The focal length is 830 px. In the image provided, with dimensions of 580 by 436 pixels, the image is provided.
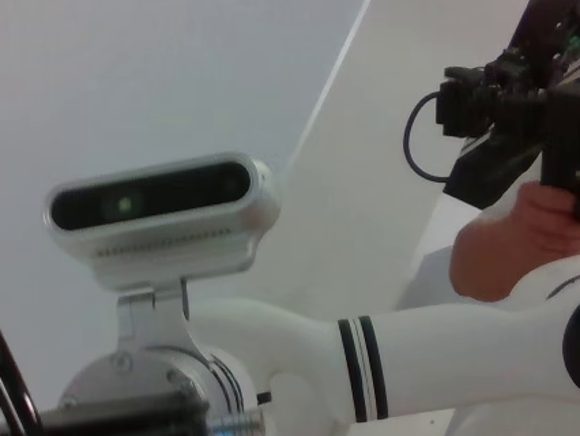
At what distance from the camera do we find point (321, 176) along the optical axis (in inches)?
75.91

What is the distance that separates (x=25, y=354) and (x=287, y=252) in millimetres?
1191

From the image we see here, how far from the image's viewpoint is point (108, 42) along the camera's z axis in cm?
75.8

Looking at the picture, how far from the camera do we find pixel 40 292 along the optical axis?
73.5cm

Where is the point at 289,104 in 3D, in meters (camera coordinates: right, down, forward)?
(-0.001, -0.104, 0.772)

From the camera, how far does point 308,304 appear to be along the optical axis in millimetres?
1892

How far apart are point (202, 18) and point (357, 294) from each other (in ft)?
4.012

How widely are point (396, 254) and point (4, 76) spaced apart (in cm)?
130.6

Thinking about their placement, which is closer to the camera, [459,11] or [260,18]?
[260,18]

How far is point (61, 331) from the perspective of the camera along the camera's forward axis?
73.6cm

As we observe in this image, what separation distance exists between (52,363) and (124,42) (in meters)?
0.299

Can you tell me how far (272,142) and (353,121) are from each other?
47.07 inches

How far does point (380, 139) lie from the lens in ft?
6.380

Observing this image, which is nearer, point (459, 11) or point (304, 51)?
point (304, 51)

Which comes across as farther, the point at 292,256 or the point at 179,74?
the point at 292,256

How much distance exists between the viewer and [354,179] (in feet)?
6.349

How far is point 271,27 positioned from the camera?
77.4cm

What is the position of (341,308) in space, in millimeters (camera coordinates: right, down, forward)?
(117, 208, 1904)

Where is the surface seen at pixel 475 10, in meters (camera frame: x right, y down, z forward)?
(0.417, -0.468, 1.963)

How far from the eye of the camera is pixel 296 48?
0.776m

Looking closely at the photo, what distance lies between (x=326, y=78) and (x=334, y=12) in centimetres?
6.1
